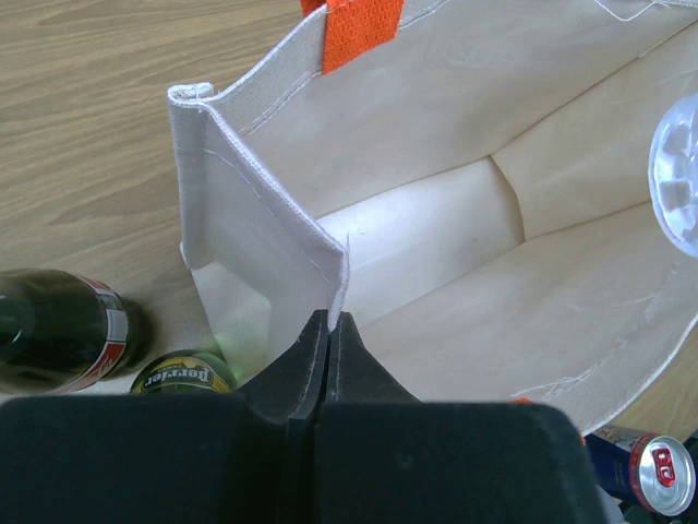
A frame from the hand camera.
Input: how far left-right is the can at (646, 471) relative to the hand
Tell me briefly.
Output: Around 21 centimeters to the right.
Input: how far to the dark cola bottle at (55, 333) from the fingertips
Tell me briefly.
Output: Roughly 11 centimeters.
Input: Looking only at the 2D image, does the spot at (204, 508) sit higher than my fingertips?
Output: No.
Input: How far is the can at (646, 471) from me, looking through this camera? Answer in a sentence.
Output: The camera is 29 centimeters from the can at (646, 471).
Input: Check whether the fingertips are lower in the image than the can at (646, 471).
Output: No.
